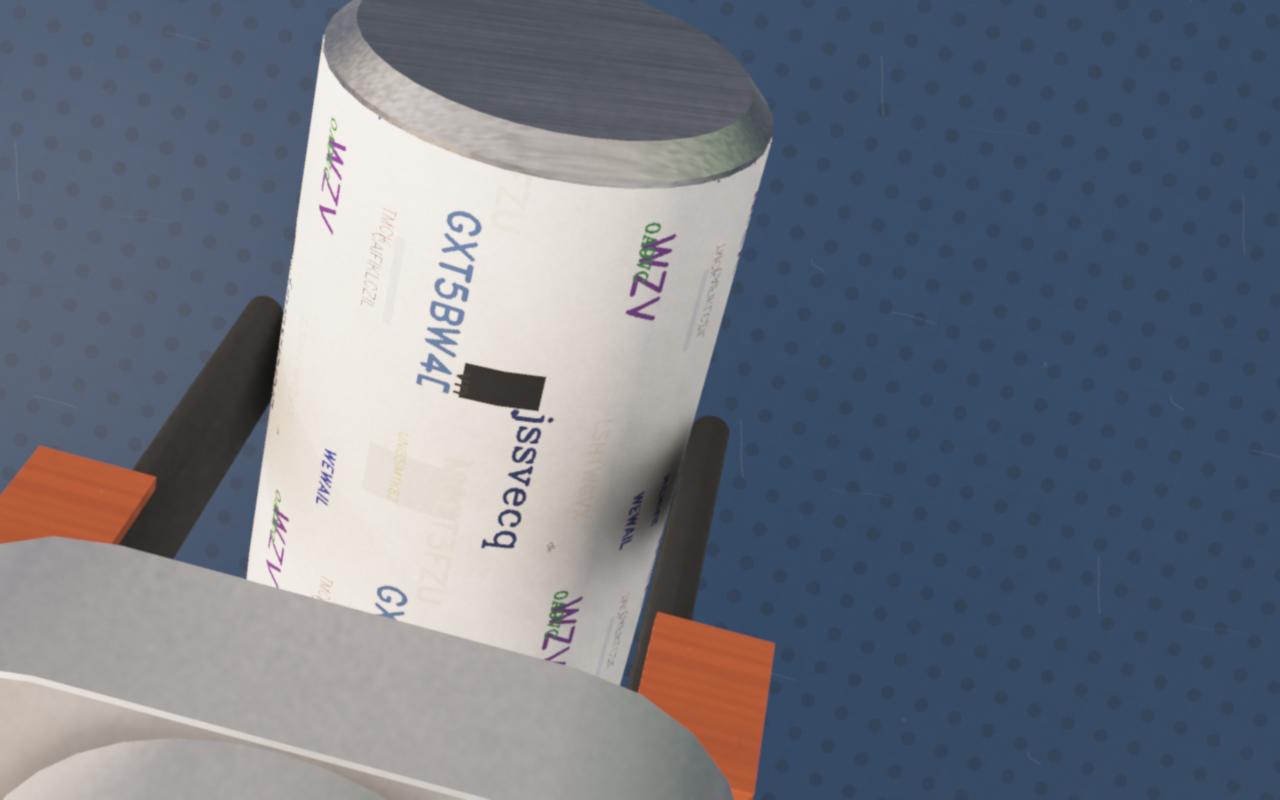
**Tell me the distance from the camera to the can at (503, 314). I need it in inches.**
Roughly 10.5 inches

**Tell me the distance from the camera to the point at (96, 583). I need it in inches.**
Roughly 8.3 inches

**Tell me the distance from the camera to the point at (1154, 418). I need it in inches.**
Roughly 47.7 inches

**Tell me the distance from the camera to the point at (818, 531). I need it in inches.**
Roughly 47.9 inches

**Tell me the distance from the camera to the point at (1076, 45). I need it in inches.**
Roughly 47.1 inches

